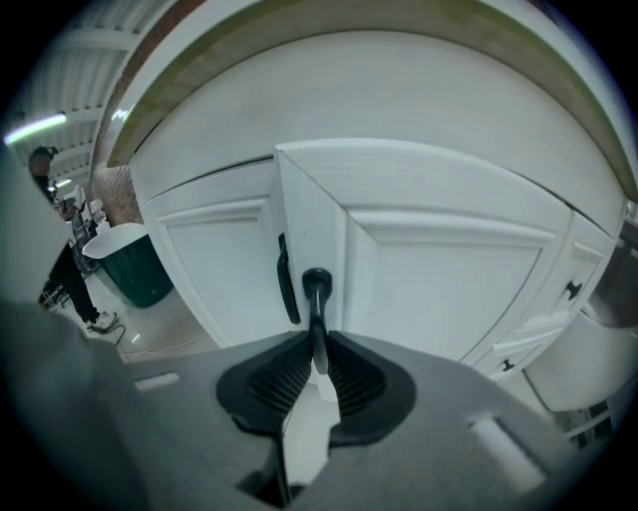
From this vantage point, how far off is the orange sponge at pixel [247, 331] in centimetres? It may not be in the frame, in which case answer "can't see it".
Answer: can't see it
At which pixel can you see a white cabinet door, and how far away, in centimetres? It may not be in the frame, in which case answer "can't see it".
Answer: [439, 268], 11.6 centimetres
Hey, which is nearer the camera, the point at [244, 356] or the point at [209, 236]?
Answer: The point at [244, 356].
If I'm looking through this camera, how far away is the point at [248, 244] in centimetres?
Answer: 15.7 centimetres.
